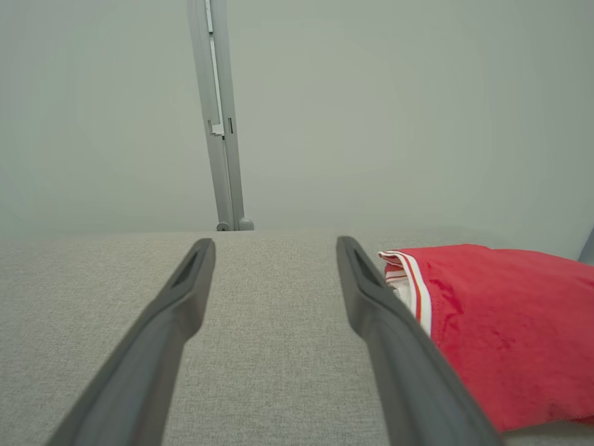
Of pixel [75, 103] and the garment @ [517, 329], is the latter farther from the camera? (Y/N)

N.

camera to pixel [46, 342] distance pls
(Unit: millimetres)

Around 275 mm.

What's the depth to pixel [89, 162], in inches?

Around 28.1 in.

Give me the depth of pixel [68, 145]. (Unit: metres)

Around 0.693 m.

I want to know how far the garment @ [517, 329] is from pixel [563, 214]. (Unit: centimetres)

Around 78.6 cm.

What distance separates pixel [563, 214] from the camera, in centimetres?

Around 82.8 cm.

